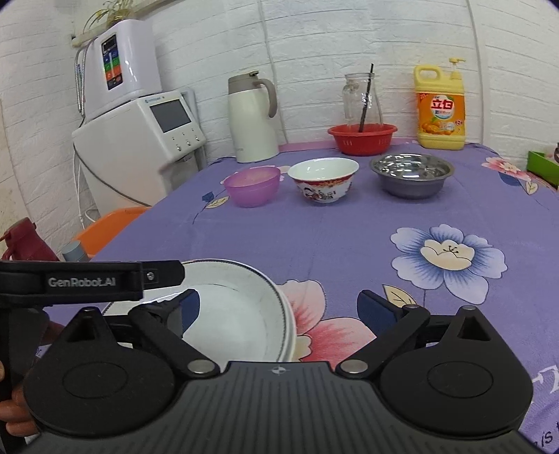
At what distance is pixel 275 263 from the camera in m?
0.292

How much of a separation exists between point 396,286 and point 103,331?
0.232 metres

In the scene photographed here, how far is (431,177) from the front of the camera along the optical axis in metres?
0.379

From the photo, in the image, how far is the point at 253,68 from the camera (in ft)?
2.321

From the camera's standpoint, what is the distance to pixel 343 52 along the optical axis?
2.053ft

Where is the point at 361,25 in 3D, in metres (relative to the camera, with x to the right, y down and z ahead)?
(0.233, -0.593, 0.566)

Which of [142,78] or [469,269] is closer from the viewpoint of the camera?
[469,269]

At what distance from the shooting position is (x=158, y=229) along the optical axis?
427 millimetres

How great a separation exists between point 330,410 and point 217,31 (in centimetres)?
94.1

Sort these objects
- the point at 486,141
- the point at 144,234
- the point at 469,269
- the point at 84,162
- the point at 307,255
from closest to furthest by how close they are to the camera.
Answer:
the point at 469,269 → the point at 307,255 → the point at 144,234 → the point at 486,141 → the point at 84,162

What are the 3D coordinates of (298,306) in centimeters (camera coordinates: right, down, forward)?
(1.6, 7.2, 22.9)

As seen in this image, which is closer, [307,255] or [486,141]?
[307,255]

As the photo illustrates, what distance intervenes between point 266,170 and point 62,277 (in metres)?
0.424

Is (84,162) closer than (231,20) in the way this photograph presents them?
No

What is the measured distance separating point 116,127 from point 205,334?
748mm

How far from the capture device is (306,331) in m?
0.204

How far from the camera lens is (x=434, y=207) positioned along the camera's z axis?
338 millimetres

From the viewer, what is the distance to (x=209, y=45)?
0.687 metres

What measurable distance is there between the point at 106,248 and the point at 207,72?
0.657m

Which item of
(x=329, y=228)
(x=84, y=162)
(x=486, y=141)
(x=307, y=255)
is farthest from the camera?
(x=84, y=162)

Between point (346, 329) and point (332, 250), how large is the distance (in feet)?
0.368

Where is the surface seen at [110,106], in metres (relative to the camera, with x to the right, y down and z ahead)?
(-0.542, -0.384, 0.630)

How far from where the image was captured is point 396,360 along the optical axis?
5.6 centimetres
